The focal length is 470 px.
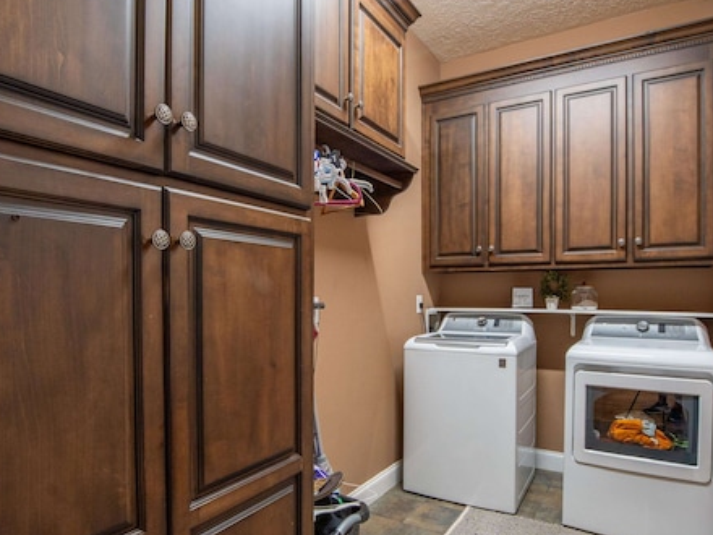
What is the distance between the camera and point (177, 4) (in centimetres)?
86

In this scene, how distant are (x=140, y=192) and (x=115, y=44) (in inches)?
9.0

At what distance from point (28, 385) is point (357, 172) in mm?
2027

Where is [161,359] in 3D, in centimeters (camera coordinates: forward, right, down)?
(81, -34, 16)

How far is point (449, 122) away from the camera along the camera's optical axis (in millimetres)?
3078

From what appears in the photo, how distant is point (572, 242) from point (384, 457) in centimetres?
170

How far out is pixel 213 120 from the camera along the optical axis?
931 mm

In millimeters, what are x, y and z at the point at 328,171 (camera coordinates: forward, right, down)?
(1924, -114, -386)

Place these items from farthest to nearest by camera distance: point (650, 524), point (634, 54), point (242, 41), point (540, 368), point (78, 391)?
point (540, 368)
point (634, 54)
point (650, 524)
point (242, 41)
point (78, 391)

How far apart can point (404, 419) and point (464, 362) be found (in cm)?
57

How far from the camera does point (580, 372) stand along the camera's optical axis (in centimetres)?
233

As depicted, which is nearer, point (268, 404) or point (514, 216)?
point (268, 404)

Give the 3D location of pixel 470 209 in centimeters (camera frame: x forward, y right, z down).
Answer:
(298, 73, -36)

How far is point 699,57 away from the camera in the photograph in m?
2.42

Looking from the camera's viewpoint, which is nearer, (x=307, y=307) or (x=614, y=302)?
(x=307, y=307)

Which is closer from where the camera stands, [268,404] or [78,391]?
[78,391]

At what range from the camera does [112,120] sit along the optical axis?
760 millimetres

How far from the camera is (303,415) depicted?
1.16m

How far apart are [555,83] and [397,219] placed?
1195 millimetres

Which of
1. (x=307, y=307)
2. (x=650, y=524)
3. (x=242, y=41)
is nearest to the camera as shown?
(x=242, y=41)

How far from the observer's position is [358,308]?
8.36ft

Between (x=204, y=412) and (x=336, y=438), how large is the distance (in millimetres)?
1579

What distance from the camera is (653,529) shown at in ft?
6.91
